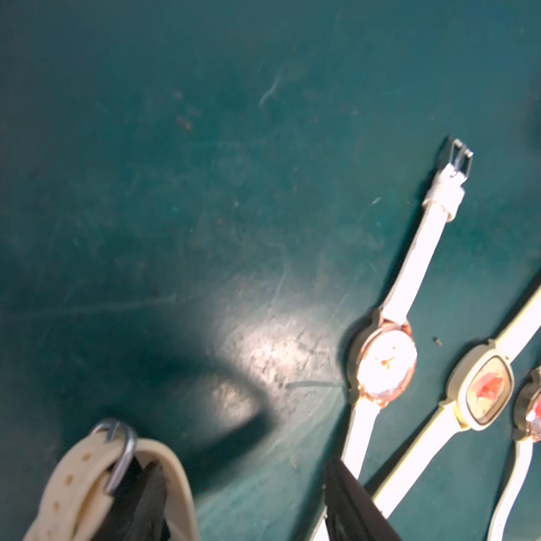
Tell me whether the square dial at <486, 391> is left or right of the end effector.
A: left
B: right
B

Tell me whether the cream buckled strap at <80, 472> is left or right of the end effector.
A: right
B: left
B

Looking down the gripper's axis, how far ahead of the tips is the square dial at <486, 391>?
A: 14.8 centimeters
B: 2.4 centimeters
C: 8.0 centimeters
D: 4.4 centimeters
D

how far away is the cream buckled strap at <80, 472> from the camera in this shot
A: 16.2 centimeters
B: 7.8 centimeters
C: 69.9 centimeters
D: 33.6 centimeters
B

